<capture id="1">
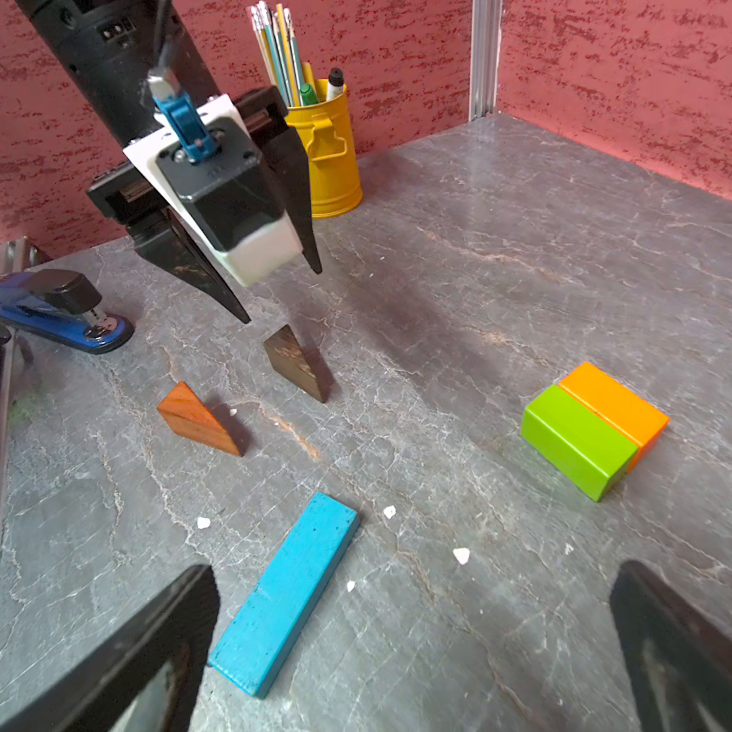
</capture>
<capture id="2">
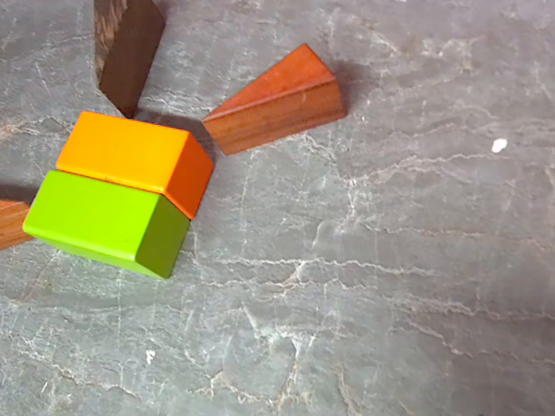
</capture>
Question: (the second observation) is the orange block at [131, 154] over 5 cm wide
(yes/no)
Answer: No

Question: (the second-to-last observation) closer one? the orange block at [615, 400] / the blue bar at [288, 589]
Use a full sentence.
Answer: Checking the orange block at [615, 400] against the blue bar at [288, 589], the one with less depth is the blue bar.

